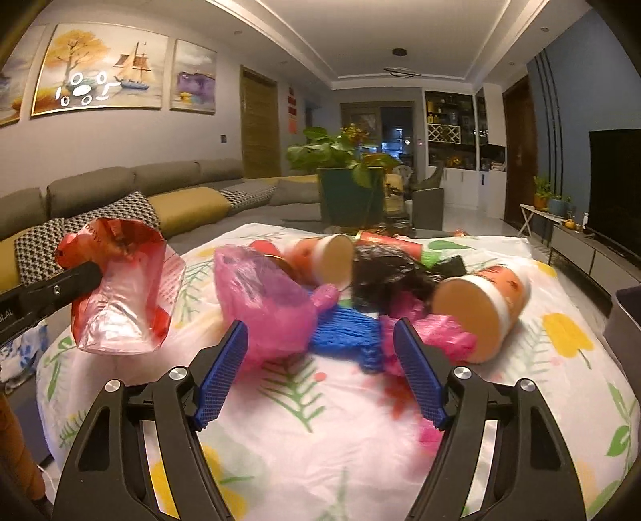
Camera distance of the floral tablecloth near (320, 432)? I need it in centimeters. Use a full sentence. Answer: From where the picture was taken, the floral tablecloth near (320, 432) is about 13.0 cm away.
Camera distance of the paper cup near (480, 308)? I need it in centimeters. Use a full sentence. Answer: The estimated depth of the paper cup near (480, 308) from the camera is 14.6 cm.
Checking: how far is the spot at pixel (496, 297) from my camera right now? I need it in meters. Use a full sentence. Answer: The range from the camera to the spot at pixel (496, 297) is 0.141 m.
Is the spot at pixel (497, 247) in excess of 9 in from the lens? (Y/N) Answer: Y
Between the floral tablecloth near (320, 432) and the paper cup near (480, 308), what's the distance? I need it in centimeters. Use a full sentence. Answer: The paper cup near (480, 308) lies at a distance from the floral tablecloth near (320, 432) of about 13.6 cm.
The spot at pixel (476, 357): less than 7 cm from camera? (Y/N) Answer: N
